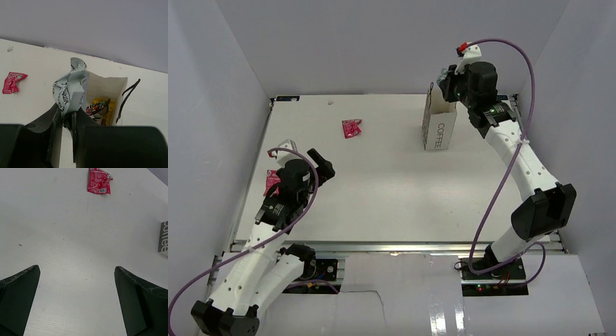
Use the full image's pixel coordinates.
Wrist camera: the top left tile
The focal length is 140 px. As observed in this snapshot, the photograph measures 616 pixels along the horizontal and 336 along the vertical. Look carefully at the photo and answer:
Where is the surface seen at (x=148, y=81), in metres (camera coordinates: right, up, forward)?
(0.238, 0.007, 0.520)

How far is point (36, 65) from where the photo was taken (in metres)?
0.580

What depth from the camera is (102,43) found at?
0.506m

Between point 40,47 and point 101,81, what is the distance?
0.426 metres

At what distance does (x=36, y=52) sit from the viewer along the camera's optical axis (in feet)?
2.013

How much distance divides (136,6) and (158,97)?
1.006 ft

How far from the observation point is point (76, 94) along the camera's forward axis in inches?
4.41

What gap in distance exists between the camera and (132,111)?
47.4cm

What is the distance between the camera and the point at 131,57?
0.527m

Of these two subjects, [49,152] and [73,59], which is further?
[73,59]

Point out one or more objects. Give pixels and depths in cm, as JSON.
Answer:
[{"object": "small upright white paper bag", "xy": [105, 87], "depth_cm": 33.6}, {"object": "crumpled silver-grey foil wrapper", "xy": [69, 92], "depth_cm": 11.2}]

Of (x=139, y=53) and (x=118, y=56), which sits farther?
(x=118, y=56)

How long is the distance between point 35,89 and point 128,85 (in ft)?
1.164

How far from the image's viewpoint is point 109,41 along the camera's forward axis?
488mm

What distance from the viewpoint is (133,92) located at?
1.655 feet

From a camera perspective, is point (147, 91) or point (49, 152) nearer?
point (49, 152)

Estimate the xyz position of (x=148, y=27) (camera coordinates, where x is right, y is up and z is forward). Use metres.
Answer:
(0.180, 0.158, 0.396)

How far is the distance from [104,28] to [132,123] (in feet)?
1.053
